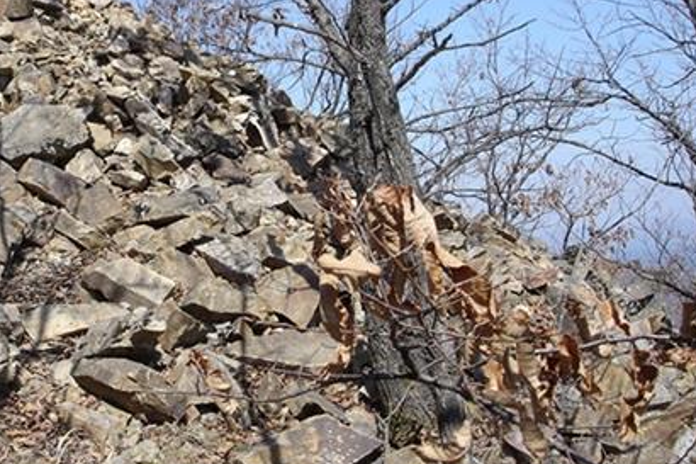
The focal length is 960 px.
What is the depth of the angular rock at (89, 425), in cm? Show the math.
Edges: (57, 408), (126, 435)
True span ≈ 37.7 cm
Apparent span = √((126 − 57)² + (435 − 408)²) = 74 px
Distance from the camera = focal length × true span ÷ apparent span = 960 × 37.7 ÷ 74 = 489.1 cm
